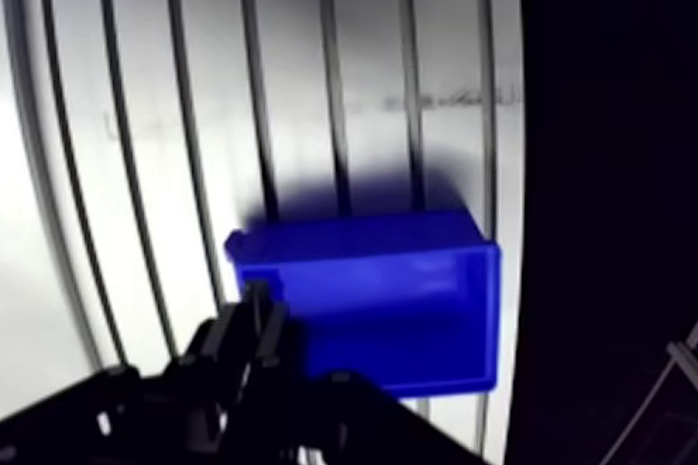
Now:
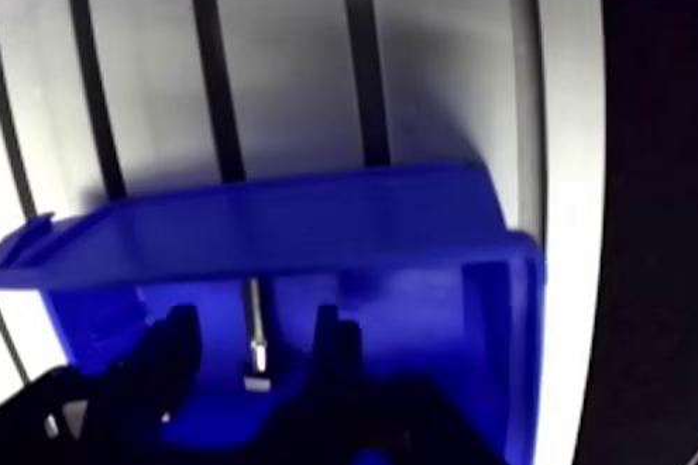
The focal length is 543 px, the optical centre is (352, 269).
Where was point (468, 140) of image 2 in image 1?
[461, 198]
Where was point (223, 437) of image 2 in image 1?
[333, 350]
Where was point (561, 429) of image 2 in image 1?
[505, 345]
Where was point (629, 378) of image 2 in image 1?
[557, 363]
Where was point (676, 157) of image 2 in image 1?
[595, 173]
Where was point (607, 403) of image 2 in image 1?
[538, 386]
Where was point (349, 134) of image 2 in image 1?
[405, 194]
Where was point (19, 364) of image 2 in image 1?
[164, 326]
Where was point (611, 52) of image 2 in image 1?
[540, 85]
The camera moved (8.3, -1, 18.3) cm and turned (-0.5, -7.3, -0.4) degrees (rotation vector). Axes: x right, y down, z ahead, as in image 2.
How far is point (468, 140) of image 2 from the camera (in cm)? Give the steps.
Same point in image 1: (461, 198)
Lens distortion: small
Corrected for the turn = (461, 198) rotated by (0.5, 7.3, 0.4) degrees = (536, 192)
Disparity in x = 536 − 468 = 68 px
Pixels from centre = 536 − 352 = 184 px
Depth = (focal length × move right − pixels from centre × move ahead) ÷ disparity = (543 × 8.3 − 184 × 18.3) ÷ 68 = (4506.9 − 3367.2) ÷ 68 = 1139.7 ÷ 68 = 16.8 cm
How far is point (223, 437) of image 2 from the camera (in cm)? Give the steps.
Same point in image 1: (333, 350)
Lens distortion: too large to triangulate
Estimated depth ≈ 19.2 cm
